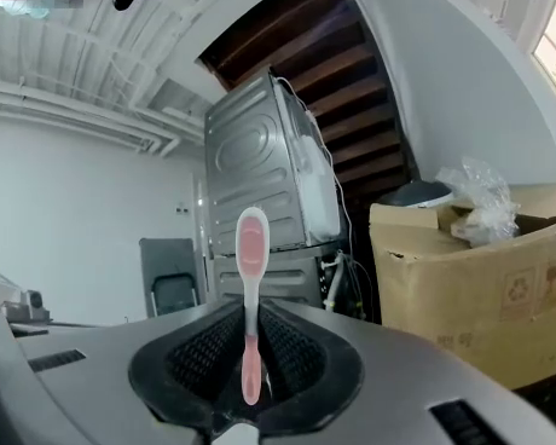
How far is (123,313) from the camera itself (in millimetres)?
1315

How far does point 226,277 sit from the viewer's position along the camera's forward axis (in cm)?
77.5

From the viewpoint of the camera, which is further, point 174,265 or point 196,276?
point 196,276

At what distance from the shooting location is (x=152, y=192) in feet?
6.052

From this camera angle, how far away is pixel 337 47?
3.370ft

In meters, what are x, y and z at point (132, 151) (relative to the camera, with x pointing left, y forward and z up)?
(1.715, 1.669, 0.816)

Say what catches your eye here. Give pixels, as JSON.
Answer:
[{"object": "pink toothbrush", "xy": [250, 298]}]

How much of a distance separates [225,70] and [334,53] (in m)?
0.913

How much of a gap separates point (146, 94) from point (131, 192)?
1.050 m

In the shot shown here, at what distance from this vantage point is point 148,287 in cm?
147.6

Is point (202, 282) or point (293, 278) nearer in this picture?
point (293, 278)

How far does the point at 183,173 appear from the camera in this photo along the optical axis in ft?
7.366

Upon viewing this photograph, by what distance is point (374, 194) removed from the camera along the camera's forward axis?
198.0 centimetres

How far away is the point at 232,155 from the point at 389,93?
1.425 meters

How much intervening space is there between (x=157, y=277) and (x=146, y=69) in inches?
74.24

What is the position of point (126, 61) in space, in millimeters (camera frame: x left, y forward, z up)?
(1288, 902, 1382)

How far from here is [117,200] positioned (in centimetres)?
149.1

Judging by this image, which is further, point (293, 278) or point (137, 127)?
point (137, 127)
